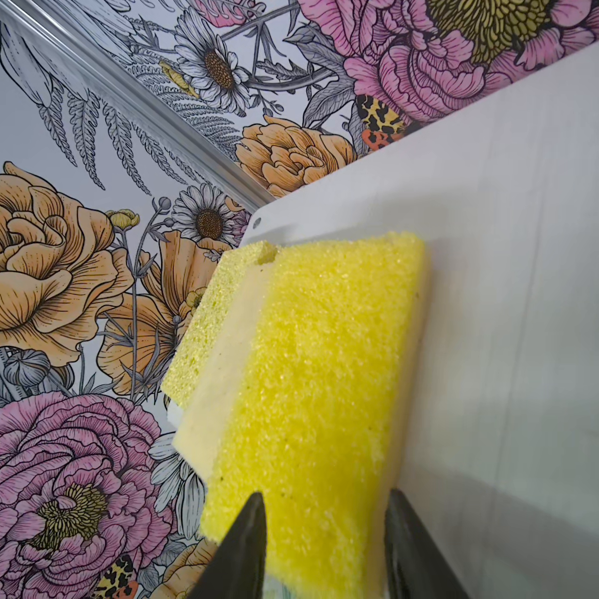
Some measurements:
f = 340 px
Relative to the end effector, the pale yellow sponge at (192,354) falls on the left.
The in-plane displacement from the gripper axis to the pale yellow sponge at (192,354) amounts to 97 millimeters left and 50 millimeters down.
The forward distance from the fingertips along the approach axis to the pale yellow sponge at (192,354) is 154 millimeters.
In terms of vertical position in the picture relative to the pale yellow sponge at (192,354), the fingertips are further down.
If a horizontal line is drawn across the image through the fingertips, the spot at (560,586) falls below it.
